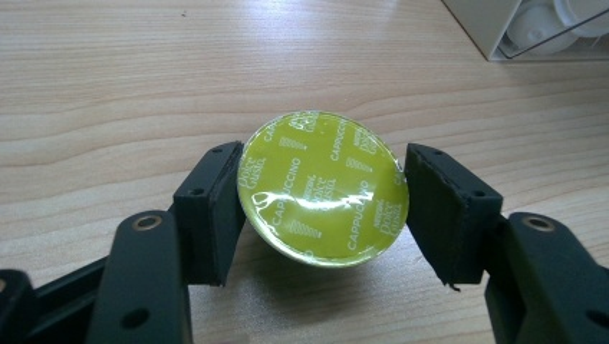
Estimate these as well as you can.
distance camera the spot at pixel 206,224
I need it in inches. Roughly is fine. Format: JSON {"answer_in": 3}
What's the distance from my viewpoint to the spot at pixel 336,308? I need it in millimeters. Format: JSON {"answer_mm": 110}
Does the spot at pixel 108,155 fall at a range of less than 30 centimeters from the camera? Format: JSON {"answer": true}
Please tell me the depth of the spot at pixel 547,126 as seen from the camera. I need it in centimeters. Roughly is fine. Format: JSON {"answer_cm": 18}
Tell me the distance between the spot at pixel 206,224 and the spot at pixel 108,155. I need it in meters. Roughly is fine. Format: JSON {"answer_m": 0.08}
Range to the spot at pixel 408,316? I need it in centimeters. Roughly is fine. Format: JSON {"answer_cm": 11}
